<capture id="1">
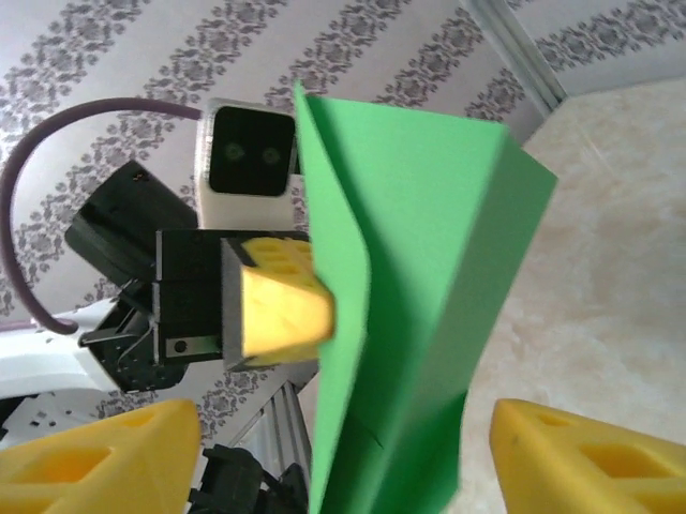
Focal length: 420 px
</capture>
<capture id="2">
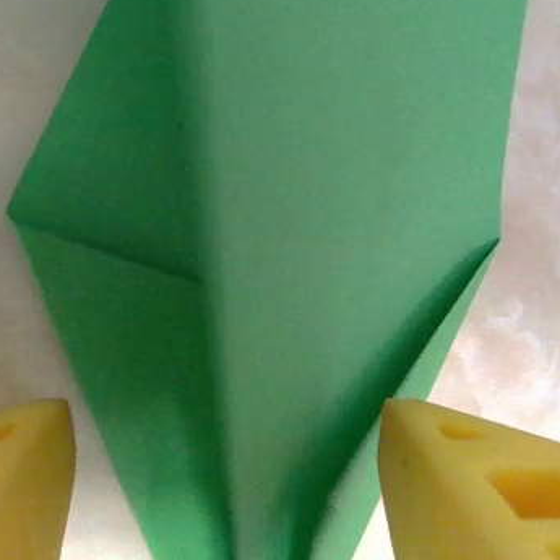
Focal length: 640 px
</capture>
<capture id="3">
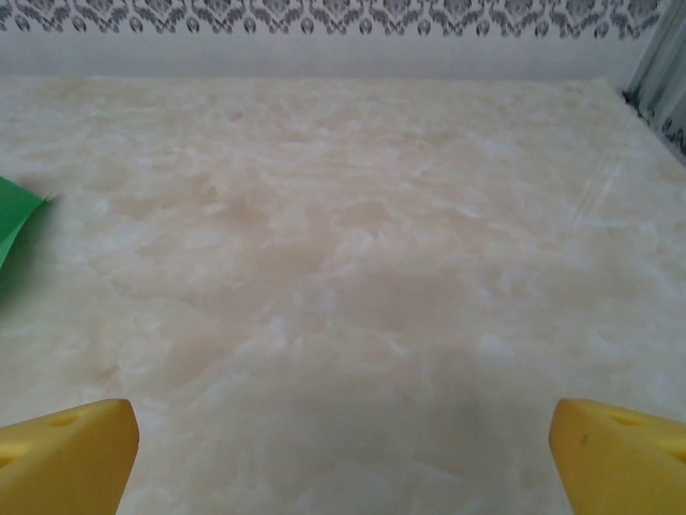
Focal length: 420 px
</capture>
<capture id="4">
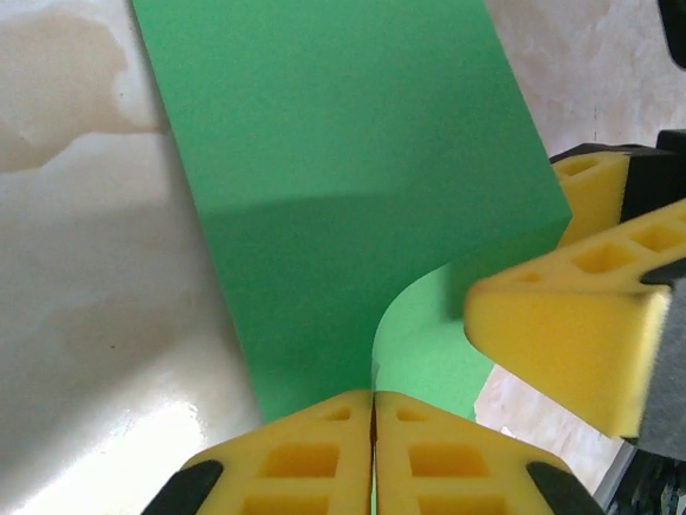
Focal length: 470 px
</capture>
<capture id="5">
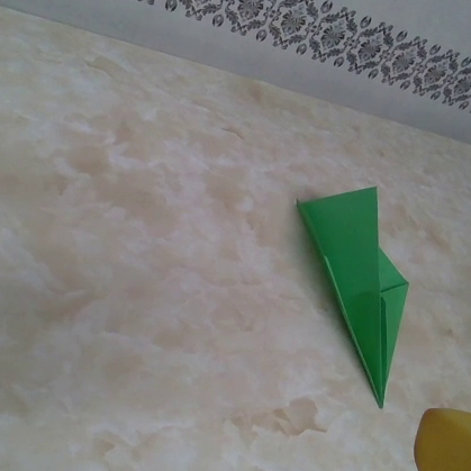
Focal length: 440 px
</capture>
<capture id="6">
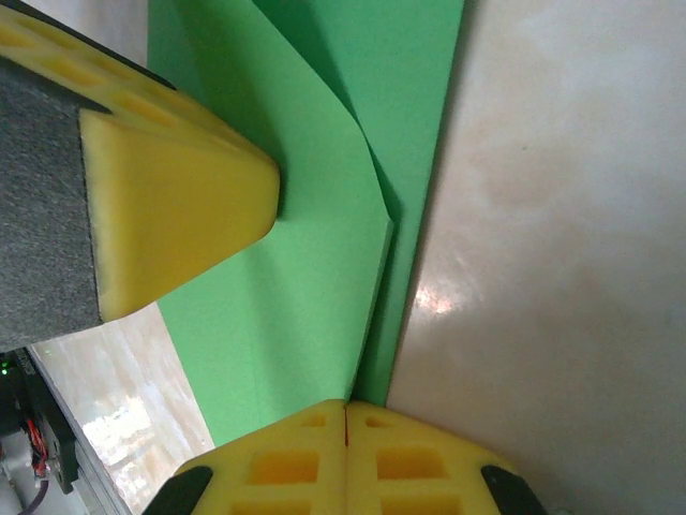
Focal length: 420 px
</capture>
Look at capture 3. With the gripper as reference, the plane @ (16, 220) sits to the left.
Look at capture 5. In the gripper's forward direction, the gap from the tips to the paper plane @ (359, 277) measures 11 inches.
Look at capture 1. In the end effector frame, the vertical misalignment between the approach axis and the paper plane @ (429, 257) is 1 inch up.
